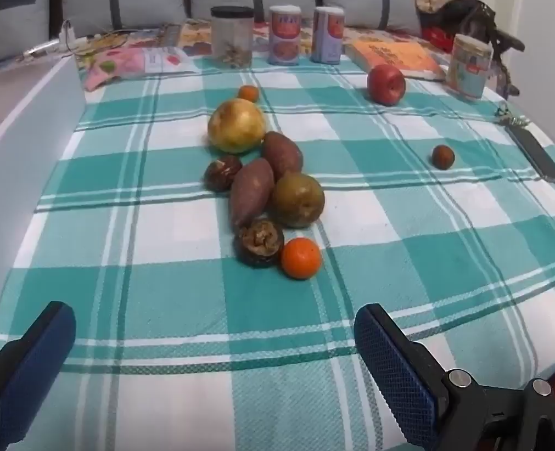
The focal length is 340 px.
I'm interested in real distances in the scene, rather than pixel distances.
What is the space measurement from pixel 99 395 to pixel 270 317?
136 millimetres

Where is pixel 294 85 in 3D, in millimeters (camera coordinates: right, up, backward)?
(36, 242, -558)

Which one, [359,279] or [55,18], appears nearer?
[359,279]

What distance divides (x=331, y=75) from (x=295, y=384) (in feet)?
1.85

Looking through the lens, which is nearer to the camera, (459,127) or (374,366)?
(374,366)

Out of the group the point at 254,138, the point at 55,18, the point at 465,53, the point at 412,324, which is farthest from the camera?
the point at 55,18

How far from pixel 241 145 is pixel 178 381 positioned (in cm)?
25.7

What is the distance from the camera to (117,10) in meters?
1.06

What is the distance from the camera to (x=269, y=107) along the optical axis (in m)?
0.49

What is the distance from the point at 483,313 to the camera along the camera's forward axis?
0.848 feet

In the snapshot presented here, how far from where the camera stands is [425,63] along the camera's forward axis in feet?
2.21

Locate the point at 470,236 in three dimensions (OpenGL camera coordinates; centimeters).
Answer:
(21.1, -1.4, -32.5)

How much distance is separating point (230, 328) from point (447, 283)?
0.20 m

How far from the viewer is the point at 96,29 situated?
1.08 m

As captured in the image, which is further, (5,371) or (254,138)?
(254,138)

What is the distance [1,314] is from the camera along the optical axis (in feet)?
0.68

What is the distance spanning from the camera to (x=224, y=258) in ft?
0.93

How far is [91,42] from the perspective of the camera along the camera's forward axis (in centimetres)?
104.0

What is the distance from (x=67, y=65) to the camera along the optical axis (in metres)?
0.38

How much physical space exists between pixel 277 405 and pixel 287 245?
12.2cm

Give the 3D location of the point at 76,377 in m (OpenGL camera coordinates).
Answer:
(-0.135, -0.111, -0.191)

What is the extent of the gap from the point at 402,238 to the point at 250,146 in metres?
0.19

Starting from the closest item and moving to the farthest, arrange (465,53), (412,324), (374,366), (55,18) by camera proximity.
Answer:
(374,366) → (412,324) → (465,53) → (55,18)
